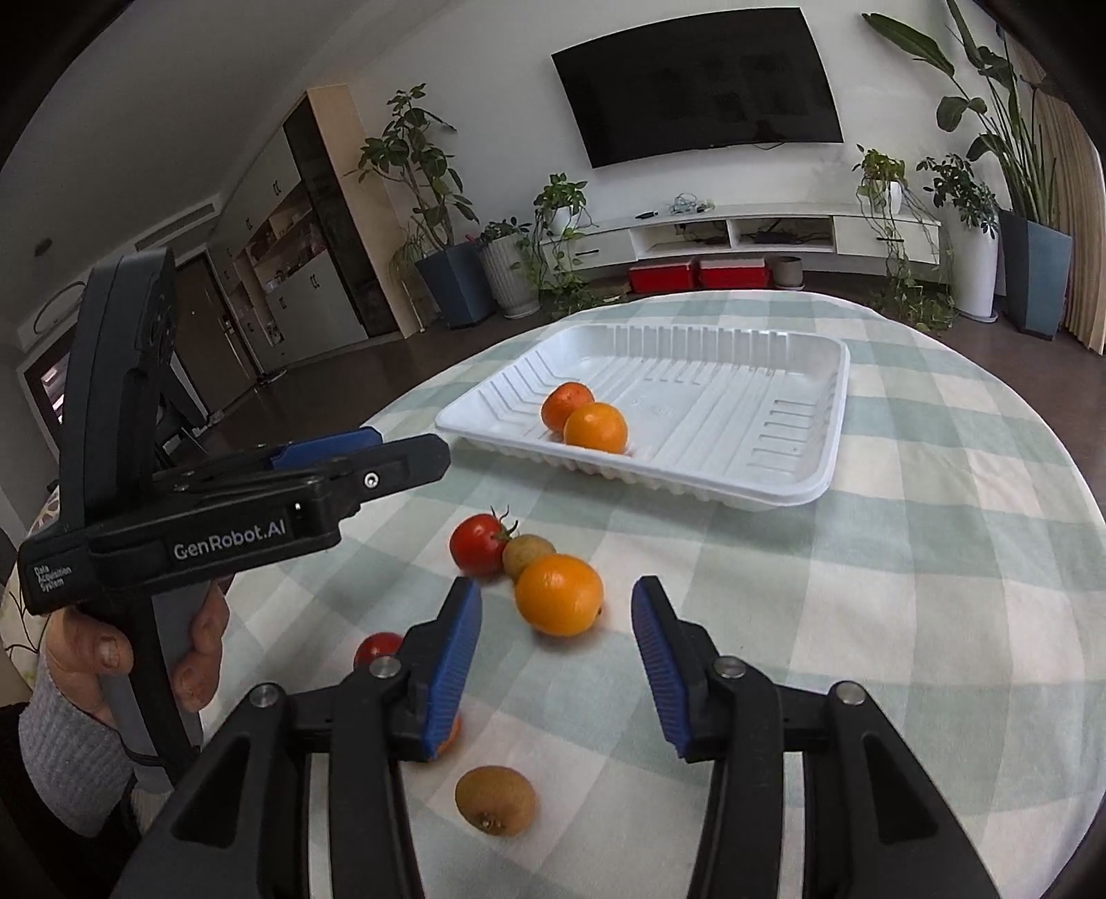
**Quick one: is the orange seen at <558, 595> under 2.4 cm wide? True or false?**
false

**Which is closer: the kiwi seen at <495, 799>, the orange seen at <558, 595>?**
the kiwi

**How far is the orange seen at <558, 595> located from the kiwi seen at <495, 799>?**
approx. 8.3 cm

